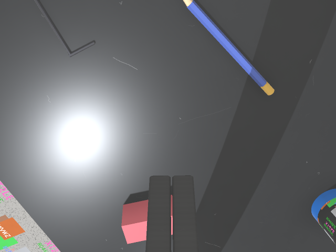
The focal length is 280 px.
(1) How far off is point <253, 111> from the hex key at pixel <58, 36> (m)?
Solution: roughly 0.213 m
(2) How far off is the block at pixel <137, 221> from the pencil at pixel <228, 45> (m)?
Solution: roughly 0.213 m
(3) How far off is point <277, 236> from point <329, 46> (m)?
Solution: roughly 0.262 m
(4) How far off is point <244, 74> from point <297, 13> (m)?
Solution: roughly 0.075 m
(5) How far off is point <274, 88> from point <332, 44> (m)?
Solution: roughly 0.071 m
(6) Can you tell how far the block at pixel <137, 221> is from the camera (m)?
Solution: roughly 0.318 m
